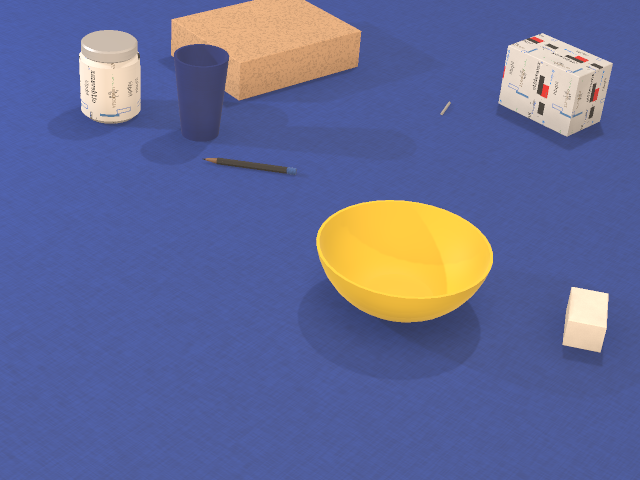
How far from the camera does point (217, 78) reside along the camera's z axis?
4.628 feet

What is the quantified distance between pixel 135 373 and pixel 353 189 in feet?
1.334

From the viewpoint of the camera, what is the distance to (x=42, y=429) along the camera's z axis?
101.7 cm

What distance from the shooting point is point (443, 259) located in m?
1.240

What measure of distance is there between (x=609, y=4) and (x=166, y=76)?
0.769 m

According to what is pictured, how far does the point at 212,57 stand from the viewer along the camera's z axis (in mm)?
1449

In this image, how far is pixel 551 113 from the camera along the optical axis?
60.70 inches

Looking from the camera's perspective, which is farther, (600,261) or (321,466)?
(600,261)

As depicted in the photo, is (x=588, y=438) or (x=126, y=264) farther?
(x=126, y=264)

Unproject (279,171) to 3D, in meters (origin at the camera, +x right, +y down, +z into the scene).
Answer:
(-0.047, -0.080, 1.404)

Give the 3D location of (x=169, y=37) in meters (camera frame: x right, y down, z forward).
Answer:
(-0.214, -0.288, 1.706)

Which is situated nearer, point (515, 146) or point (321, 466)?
point (321, 466)

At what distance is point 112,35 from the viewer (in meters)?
1.465

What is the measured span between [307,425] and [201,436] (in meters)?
0.093

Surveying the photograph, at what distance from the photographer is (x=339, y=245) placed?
1.227 metres

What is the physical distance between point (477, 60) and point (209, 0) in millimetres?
425

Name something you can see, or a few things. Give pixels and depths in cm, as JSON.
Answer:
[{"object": "jar", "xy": [110, 76], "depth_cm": 143.8}, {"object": "box", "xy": [554, 84], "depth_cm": 152.2}]

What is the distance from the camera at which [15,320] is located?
1139mm
